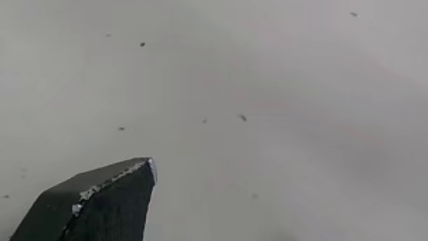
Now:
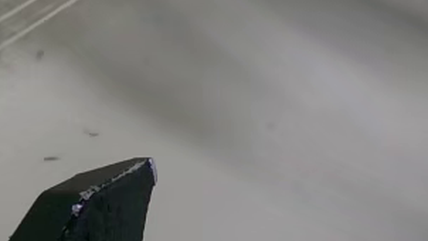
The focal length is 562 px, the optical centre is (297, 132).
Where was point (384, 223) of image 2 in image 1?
out of view
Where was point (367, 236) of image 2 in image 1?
out of view
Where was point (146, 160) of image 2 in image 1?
on the gripper
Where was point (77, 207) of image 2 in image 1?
on the gripper
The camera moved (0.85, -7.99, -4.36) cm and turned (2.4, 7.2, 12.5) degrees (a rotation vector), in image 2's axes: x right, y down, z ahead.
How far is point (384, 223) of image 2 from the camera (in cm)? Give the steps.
Match in image 1: out of view, so can't triangulate
Estimated depth ≈ 24.5 cm
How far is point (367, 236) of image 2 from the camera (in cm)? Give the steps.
Match in image 1: out of view, so can't triangulate
Estimated depth ≈ 23.7 cm
